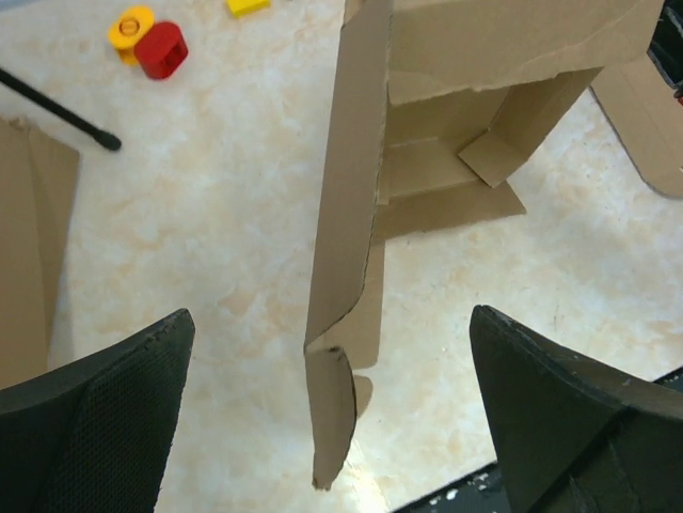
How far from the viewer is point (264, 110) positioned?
536mm

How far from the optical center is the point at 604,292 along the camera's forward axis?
19.42 inches

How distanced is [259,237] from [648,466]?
1.483 feet

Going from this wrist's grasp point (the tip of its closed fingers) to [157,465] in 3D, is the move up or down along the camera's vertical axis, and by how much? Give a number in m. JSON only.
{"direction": "down", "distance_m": 0.034}

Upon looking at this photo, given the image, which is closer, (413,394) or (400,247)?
(413,394)

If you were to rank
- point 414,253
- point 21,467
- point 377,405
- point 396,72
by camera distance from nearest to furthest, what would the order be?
point 21,467
point 396,72
point 377,405
point 414,253

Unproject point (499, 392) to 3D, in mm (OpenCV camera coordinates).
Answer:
(42, 36, 123)

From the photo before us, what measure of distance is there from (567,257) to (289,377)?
1.059 feet

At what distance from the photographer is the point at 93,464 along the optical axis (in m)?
0.086

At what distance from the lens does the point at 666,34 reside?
32.3cm

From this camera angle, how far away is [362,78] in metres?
0.209

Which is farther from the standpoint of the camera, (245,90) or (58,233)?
(245,90)

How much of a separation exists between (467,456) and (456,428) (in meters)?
0.028

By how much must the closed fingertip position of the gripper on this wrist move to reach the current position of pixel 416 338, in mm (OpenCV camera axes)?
(79, 64, 323)

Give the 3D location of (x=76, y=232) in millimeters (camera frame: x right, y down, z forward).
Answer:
(-286, -26, 488)

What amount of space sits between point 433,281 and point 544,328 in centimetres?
12.4

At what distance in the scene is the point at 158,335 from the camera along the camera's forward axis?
0.386 feet

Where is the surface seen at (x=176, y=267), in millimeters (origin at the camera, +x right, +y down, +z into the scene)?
(-174, 12, 483)

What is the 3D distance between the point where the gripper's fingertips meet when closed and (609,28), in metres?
0.269

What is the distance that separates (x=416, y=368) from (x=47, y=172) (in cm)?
42.2

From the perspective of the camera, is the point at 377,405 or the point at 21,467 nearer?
the point at 21,467

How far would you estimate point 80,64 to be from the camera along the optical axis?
0.545 metres

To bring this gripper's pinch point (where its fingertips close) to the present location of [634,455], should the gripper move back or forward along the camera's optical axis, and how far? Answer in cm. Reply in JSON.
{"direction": "back", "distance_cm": 8.1}

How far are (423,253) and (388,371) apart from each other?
12.9cm

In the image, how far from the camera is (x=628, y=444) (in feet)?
0.230

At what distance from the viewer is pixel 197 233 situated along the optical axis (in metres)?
0.493

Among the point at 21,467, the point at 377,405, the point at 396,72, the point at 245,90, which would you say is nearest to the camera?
the point at 21,467
